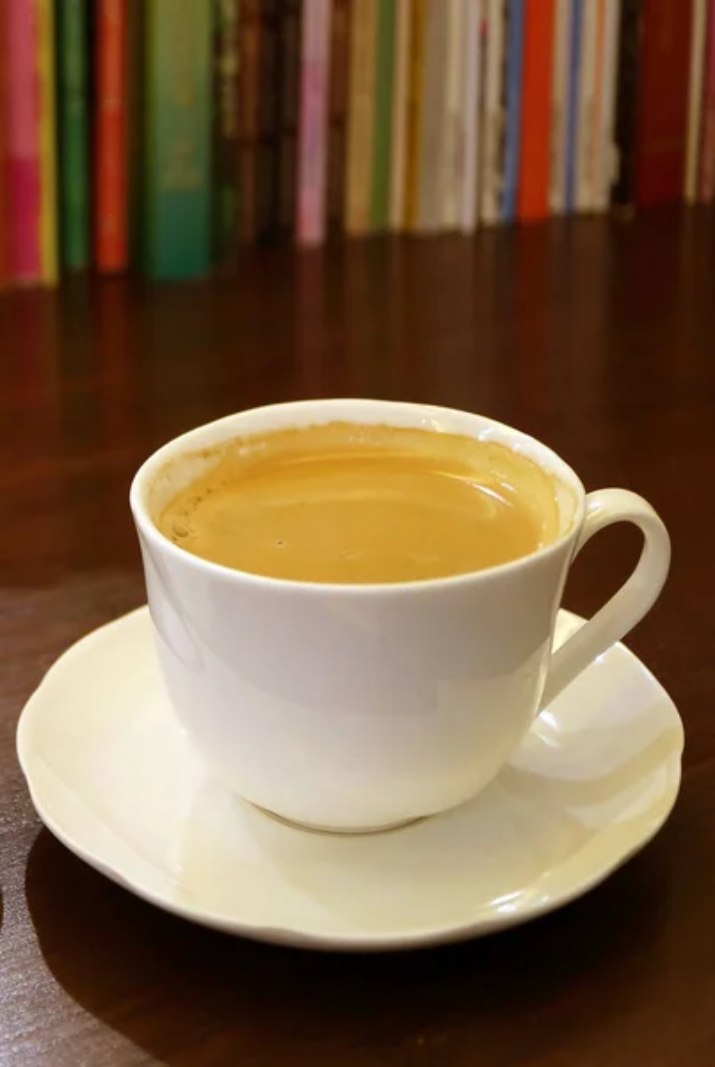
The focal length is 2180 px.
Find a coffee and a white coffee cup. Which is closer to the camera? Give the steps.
Coffee: pixel (361, 504), depth ≈ 48.4 cm
White coffee cup: pixel (376, 646), depth ≈ 41.5 cm
Compare the depths: 41.5 < 48.4
Closer: white coffee cup
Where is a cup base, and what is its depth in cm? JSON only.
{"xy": [335, 829], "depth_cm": 44.7}
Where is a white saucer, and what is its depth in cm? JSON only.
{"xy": [344, 881], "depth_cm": 43.2}
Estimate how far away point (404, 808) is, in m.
0.439
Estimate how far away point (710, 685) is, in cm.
51.5
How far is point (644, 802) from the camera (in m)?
0.449
